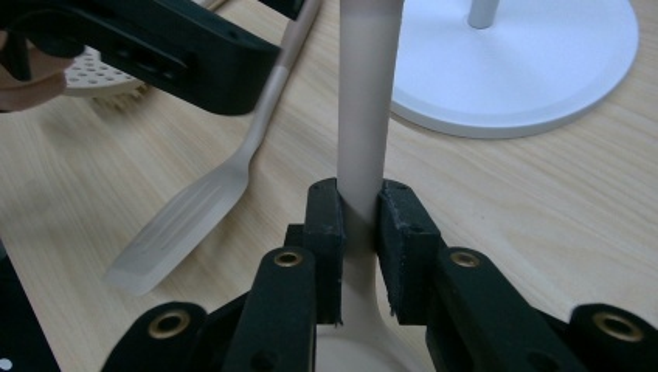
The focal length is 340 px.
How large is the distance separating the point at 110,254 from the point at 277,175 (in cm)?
12.6

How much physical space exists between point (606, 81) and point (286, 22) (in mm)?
254

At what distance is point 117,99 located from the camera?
0.297m

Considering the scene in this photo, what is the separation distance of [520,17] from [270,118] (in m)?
0.208

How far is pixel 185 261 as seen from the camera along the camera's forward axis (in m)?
0.219

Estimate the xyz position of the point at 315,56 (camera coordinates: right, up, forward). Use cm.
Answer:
(-1.0, 11.1, 28.6)

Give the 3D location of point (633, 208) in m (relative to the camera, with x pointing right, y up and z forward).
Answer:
(0.178, -0.013, 0.194)

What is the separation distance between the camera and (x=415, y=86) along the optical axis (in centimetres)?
24.4

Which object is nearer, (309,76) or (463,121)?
(463,121)

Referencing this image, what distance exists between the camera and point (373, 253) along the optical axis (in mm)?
97

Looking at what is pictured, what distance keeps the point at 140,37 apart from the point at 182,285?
179 millimetres

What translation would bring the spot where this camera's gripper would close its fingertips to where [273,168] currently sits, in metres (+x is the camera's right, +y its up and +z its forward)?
(-0.047, 0.022, 0.129)

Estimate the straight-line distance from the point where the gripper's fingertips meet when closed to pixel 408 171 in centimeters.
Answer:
12.4

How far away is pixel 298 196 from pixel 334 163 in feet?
0.112

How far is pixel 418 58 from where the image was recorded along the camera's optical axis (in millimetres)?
256

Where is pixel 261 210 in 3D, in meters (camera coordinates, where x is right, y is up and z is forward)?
(-0.045, -0.016, 0.228)

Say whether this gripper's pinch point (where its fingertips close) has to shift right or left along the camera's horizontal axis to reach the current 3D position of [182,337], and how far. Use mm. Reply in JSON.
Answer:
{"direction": "left", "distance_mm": 33}

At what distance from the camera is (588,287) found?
0.180 metres

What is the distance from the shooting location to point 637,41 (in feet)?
0.752

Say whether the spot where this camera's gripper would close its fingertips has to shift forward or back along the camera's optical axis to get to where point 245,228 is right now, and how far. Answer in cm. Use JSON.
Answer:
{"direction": "forward", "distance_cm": 11.1}

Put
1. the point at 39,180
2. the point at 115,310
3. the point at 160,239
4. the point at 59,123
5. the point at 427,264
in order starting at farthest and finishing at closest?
the point at 59,123 → the point at 39,180 → the point at 115,310 → the point at 160,239 → the point at 427,264

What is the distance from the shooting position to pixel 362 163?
80 mm

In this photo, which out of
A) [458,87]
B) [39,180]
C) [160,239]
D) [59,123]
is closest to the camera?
[160,239]

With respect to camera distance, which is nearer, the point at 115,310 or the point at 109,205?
the point at 115,310

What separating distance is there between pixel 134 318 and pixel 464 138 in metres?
0.244

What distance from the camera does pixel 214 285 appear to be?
8.23 inches
